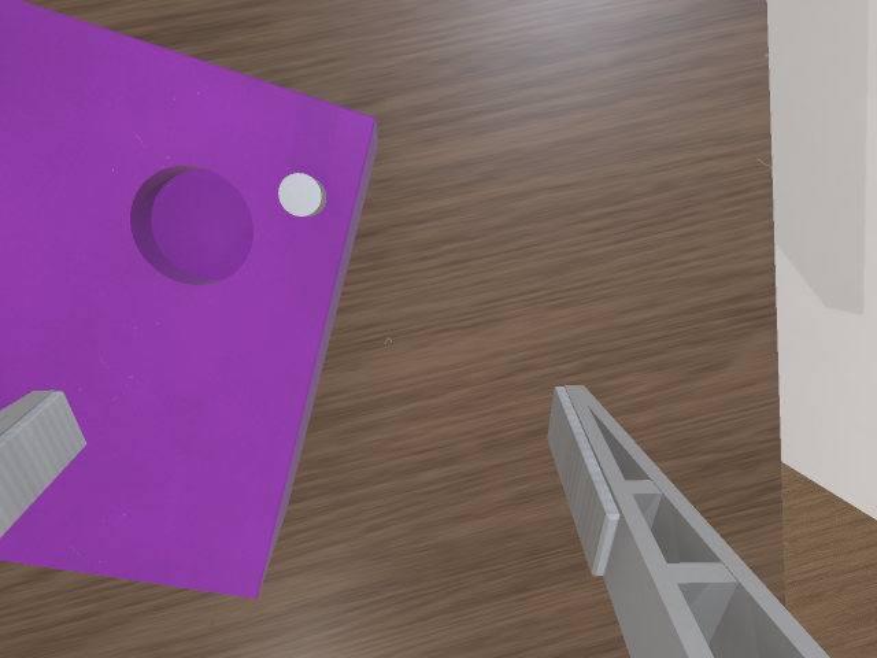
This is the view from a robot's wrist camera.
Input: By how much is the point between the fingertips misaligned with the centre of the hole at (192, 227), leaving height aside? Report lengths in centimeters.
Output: 5.3
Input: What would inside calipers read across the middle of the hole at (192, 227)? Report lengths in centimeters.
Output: 3.3
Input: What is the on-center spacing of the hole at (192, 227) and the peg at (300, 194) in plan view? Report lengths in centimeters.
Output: 3.3
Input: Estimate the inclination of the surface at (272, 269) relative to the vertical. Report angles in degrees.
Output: 90
